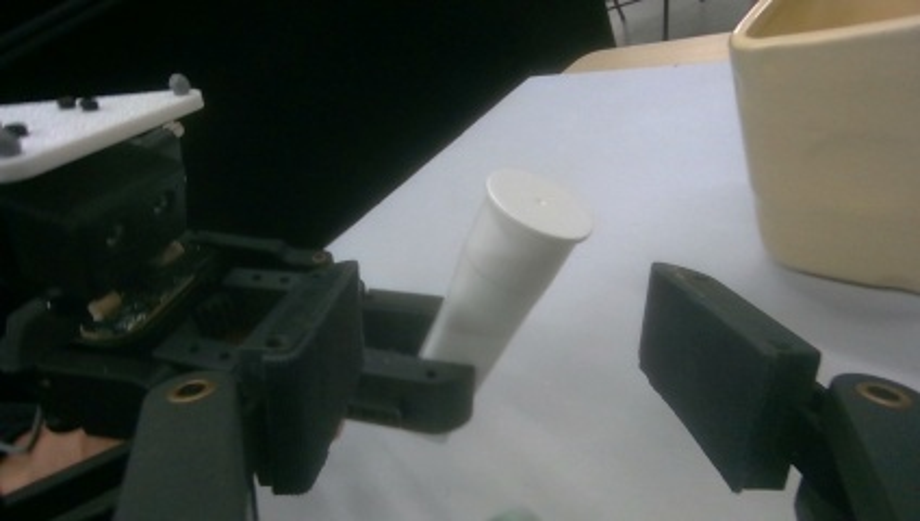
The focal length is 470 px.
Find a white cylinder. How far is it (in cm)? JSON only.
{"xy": [532, 224], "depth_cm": 10.0}
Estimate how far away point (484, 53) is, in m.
1.172
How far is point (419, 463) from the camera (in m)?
0.233
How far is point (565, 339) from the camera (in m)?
0.247
